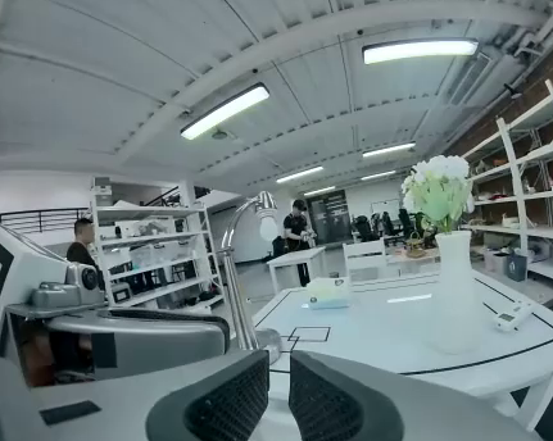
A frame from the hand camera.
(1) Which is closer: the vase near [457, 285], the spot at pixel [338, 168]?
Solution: The vase near [457, 285]
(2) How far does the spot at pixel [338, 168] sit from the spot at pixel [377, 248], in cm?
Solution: 405.3 cm
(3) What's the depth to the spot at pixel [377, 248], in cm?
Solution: 152.1 cm
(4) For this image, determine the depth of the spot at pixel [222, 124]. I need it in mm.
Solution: 2878 mm
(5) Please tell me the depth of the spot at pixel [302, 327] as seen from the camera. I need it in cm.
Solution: 44.7 cm
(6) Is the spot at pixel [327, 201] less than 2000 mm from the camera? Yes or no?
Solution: No
